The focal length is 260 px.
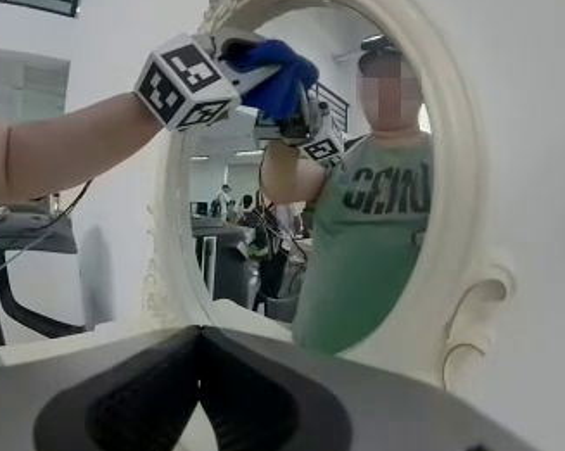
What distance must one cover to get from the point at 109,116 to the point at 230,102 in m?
0.154

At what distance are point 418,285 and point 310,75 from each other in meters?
0.302

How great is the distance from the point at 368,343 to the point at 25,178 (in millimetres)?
474

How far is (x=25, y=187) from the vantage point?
0.235 m

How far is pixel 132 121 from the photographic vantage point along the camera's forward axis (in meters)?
0.265

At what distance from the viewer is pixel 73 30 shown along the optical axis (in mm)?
1478

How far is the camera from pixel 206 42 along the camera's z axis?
0.254 m

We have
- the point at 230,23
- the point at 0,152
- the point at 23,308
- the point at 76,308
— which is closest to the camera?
the point at 0,152

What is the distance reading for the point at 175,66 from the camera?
20.3 centimetres

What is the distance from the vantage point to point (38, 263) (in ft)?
1.875

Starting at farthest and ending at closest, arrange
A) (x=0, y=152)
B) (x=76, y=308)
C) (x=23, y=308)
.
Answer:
(x=76, y=308)
(x=23, y=308)
(x=0, y=152)

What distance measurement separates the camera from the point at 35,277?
0.563 meters

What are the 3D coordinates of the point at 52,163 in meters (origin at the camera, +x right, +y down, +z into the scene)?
(-0.285, -0.076, 0.238)

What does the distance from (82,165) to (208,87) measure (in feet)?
0.654

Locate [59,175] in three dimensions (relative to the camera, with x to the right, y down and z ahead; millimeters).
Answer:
(-285, -62, 252)

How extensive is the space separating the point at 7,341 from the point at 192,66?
938mm

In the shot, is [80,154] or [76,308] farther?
[76,308]

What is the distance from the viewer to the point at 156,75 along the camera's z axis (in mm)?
203

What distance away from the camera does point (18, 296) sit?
0.510 metres

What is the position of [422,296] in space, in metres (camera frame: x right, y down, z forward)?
(0.132, 0.066, 0.245)

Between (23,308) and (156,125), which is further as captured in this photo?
(23,308)

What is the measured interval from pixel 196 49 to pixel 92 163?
198 mm

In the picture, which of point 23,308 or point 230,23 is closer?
point 230,23
